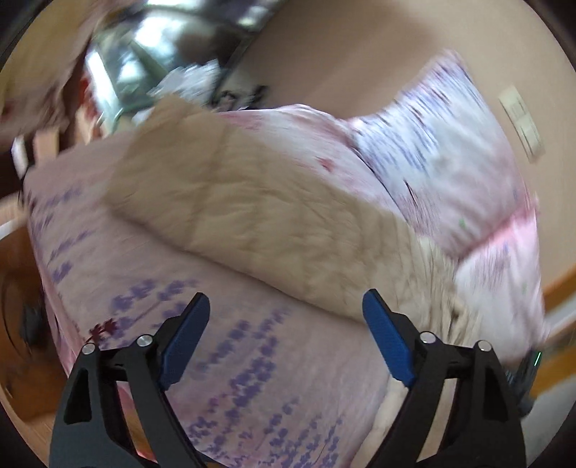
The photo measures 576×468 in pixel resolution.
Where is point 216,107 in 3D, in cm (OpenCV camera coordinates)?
(-19.3, -34.8, 51.7)

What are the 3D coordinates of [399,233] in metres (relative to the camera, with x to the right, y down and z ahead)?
(0.157, -0.001, 0.283)

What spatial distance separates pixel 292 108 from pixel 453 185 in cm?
36.2

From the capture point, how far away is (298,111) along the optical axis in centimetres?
34.6

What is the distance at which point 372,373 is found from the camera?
0.171 metres

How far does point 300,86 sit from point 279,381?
66.4 centimetres

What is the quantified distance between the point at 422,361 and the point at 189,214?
0.466 ft

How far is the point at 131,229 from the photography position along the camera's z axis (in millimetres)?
111

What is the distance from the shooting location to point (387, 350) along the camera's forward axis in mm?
77

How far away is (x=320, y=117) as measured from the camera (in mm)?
373

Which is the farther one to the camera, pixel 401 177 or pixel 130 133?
pixel 401 177

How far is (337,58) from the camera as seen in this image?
1.476 ft

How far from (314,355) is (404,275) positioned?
0.544 ft

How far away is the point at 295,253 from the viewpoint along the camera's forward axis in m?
0.165

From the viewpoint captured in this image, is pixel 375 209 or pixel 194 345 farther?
pixel 375 209

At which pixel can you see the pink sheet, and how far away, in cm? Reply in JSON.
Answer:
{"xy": [252, 360], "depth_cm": 12.1}

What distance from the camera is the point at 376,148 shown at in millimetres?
405
